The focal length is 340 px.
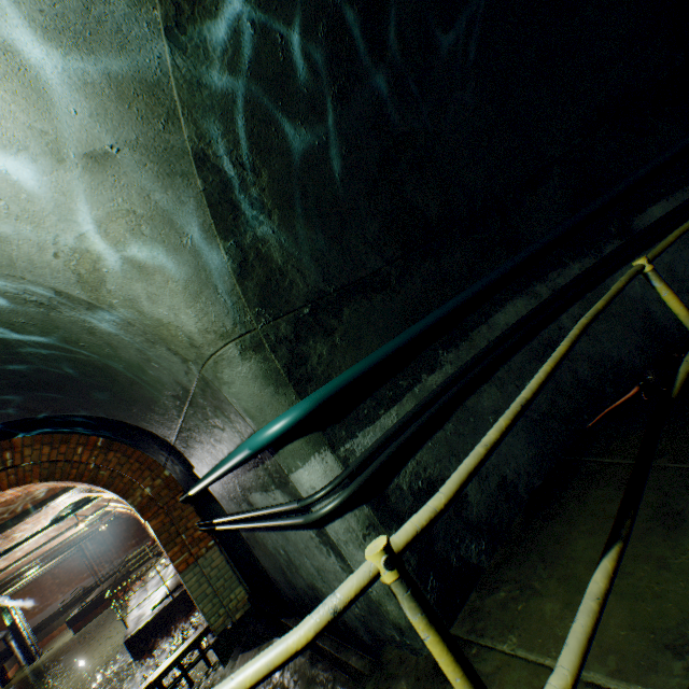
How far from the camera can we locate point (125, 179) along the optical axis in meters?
1.79

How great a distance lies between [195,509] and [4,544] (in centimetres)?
1075

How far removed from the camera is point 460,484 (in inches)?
35.8

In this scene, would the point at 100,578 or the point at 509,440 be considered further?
the point at 100,578

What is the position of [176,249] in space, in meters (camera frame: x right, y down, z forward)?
(-0.98, -0.55, 2.00)

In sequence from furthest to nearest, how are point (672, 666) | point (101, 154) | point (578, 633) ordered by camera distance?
point (101, 154) > point (672, 666) > point (578, 633)

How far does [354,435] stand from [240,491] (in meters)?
1.65

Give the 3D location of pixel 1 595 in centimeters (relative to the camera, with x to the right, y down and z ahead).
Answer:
(-2616, 1918, 2628)

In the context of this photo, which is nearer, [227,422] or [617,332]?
[227,422]

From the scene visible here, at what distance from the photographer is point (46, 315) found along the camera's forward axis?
2.42 metres

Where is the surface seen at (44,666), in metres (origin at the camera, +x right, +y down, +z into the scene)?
(-23.19, 24.93, 26.64)

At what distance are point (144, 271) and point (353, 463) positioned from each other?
1.71 meters

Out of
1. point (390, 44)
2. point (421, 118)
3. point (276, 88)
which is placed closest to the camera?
point (276, 88)

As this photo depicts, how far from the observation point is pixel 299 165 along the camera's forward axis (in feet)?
8.05

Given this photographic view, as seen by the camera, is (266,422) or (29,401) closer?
(266,422)

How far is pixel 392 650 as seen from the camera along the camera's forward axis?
2.28m

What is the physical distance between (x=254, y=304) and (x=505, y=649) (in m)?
2.40

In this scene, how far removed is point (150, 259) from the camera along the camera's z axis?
1961 millimetres

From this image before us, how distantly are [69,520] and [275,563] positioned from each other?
17665 mm

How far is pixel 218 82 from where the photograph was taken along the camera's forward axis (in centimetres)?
194

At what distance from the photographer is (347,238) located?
2773 mm

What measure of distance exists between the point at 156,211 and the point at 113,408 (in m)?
3.13

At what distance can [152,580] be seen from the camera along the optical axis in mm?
16328
